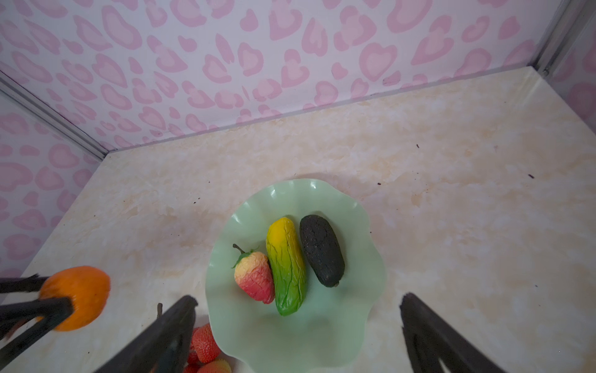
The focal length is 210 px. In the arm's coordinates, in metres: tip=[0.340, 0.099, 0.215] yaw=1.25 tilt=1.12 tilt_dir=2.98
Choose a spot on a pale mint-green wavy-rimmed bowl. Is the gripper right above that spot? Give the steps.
Pale mint-green wavy-rimmed bowl: at (317, 337)
Spot straight below the gripper: (341, 329)
Gap right in the picture: about -0.029 m
Gap up in the picture: about -0.005 m
Picture right, in the arm's axes = (cos(yaw), sin(yaw)) = (cos(1.25), sin(1.25)) = (0.315, 0.949)
Picture up, in the arm's axes = (-sin(yaw), cos(yaw)) = (-0.949, 0.315)
Move = gap right * picture right + gap up * picture up = -0.029 * (0.315, 0.949) + (-0.005) * (-0.949, 0.315) = (-0.004, -0.029) m
Goal = tip + move = (0.340, 0.099) + (-0.004, -0.029) = (0.336, 0.070) m
Length of the move = sqrt((-0.004)^2 + (-0.029)^2) = 0.029 m
Lined up (within 0.02 m)? 0.029 >= 0.02, so no
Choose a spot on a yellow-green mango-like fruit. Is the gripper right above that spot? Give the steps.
Yellow-green mango-like fruit: at (284, 253)
Spot straight below the gripper: (341, 329)
Gap right in the picture: about -0.063 m
Gap up in the picture: about 0.082 m
Picture right, in the arm's axes = (cos(yaw), sin(yaw)) = (cos(1.25), sin(1.25)) = (0.315, 0.949)
Picture up, in the arm's axes = (-sin(yaw), cos(yaw)) = (-0.949, 0.315)
Move = gap right * picture right + gap up * picture up = -0.063 * (0.315, 0.949) + 0.082 * (-0.949, 0.315) = (-0.098, -0.034) m
Goal = tip + move = (0.340, 0.099) + (-0.098, -0.034) = (0.242, 0.065) m
Length of the move = sqrt((-0.098)^2 + (-0.034)^2) = 0.104 m
Lined up (within 0.02 m)? 0.104 >= 0.02, so no
